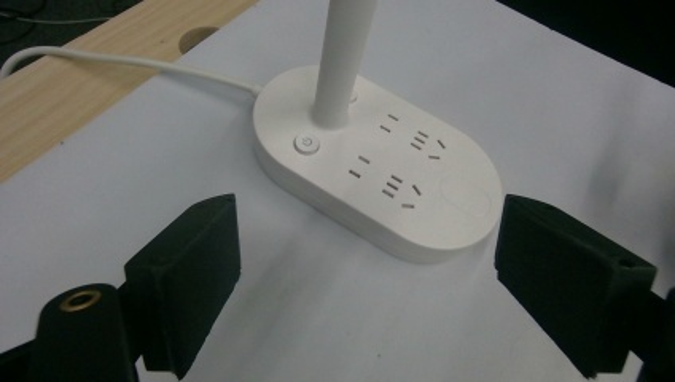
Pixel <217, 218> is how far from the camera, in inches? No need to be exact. Maybe 3 inches.
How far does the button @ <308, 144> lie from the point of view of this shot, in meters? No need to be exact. It's roughly 0.22 meters from the lens.
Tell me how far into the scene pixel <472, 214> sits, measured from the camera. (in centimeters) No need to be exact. 22 centimeters or so.
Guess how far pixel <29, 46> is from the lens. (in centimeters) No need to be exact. 115 centimeters, roughly.
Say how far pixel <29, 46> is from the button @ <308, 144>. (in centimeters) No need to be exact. It comes to 145 centimeters.
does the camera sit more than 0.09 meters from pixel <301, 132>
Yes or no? yes
